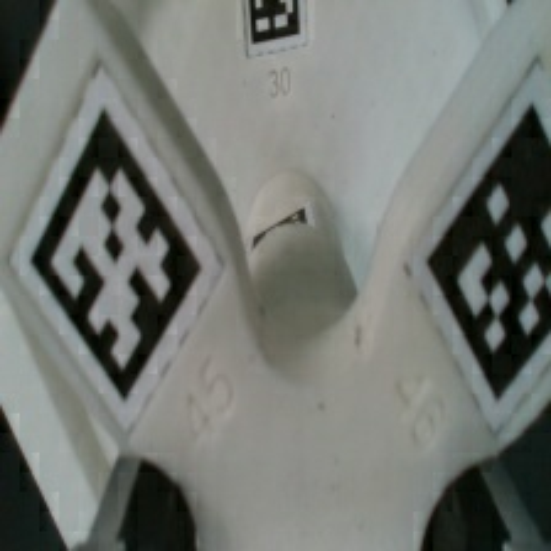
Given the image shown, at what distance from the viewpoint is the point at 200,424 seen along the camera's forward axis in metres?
0.068

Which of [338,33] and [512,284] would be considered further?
[338,33]

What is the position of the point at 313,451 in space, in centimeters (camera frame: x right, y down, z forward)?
(0.6, 1.9, 7.1)

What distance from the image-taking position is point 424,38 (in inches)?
6.33

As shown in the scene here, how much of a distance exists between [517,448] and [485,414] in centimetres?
16.2

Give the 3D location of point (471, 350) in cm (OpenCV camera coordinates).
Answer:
(3.2, 0.8, 6.5)

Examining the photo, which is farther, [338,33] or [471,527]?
[338,33]

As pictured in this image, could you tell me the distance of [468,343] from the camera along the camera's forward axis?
65 mm

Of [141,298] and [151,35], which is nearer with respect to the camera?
[141,298]

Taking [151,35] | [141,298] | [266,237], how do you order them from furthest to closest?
[151,35]
[266,237]
[141,298]

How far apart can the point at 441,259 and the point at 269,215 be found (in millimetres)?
89

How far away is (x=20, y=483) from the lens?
0.200 meters

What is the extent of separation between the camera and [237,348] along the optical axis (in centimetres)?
6.5

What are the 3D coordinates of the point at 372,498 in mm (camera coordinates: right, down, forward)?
(18, 24, 74)

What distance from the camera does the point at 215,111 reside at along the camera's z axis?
16.6 centimetres

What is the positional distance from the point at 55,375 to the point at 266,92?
0.112m

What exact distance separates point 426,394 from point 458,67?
12.2 cm

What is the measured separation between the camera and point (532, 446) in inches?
7.89

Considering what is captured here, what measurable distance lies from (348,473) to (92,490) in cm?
14.1

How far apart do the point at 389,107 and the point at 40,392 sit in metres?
0.161

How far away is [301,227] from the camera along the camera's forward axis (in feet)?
0.407

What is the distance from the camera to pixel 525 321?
6.4 centimetres

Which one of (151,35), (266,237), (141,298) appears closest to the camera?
(141,298)
